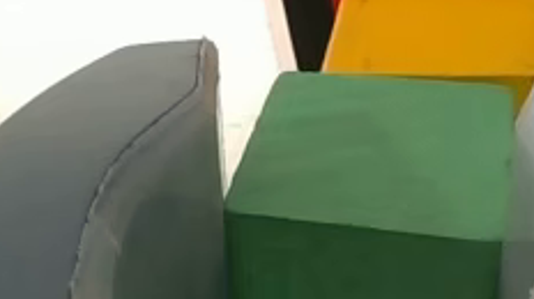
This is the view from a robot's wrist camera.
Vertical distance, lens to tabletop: 21.8 centimetres
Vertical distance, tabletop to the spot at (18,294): 16.9 centimetres
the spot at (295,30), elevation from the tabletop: 0.0 centimetres
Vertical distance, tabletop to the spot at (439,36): 6.6 centimetres
